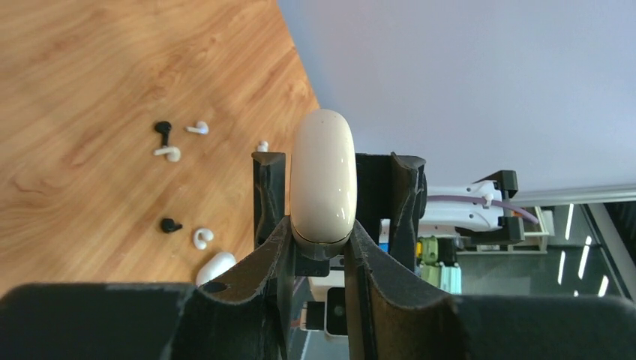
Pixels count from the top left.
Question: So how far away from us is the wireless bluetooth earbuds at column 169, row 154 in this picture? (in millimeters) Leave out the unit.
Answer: 390

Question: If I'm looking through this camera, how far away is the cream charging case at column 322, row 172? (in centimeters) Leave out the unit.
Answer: 10.1

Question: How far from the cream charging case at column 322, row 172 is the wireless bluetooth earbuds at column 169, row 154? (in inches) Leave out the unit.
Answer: 13.6

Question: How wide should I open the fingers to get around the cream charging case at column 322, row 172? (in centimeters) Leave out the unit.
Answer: 2.1

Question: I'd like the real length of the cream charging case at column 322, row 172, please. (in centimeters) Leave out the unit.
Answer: 5.3

